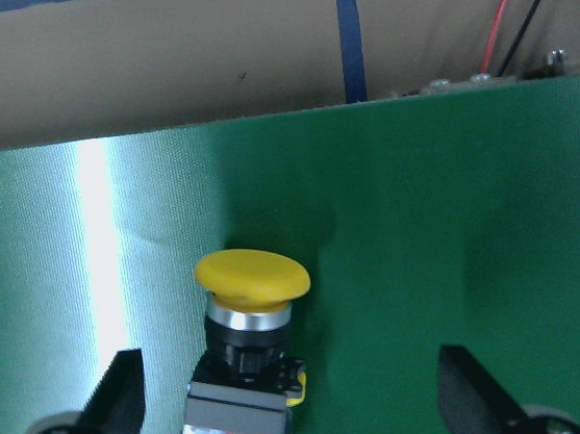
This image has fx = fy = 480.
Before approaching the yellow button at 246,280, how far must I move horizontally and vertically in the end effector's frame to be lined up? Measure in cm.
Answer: left: 1.4 cm, then up: 2.5 cm
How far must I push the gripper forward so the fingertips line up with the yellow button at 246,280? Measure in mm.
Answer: 6 mm
